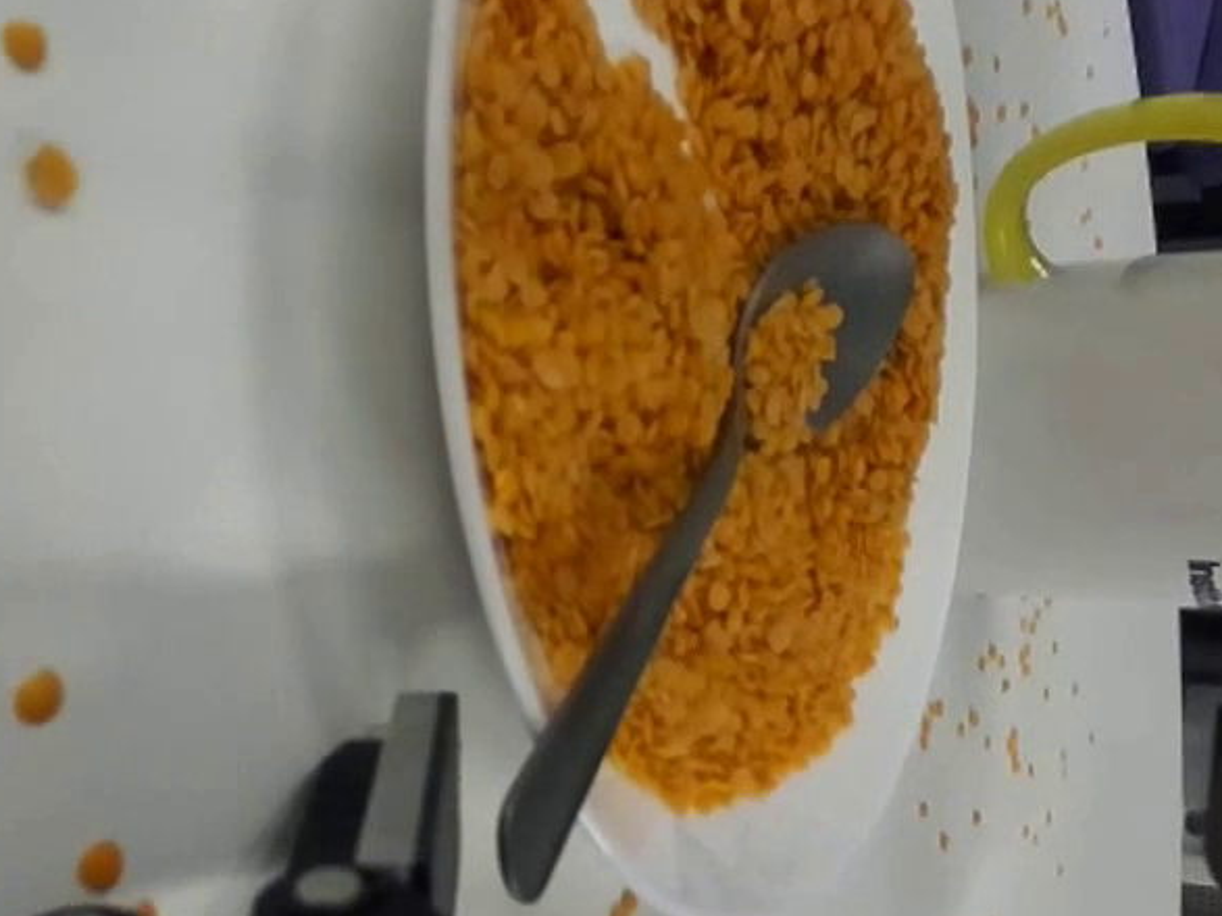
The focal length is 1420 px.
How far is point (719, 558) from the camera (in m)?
0.204
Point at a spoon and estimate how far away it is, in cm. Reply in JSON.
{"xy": [852, 257], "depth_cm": 22.3}
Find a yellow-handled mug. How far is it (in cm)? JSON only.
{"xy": [1204, 377], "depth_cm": 28.9}
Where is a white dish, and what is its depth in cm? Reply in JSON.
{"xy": [723, 867], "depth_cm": 20.2}
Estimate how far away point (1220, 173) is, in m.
1.465
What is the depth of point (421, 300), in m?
0.157
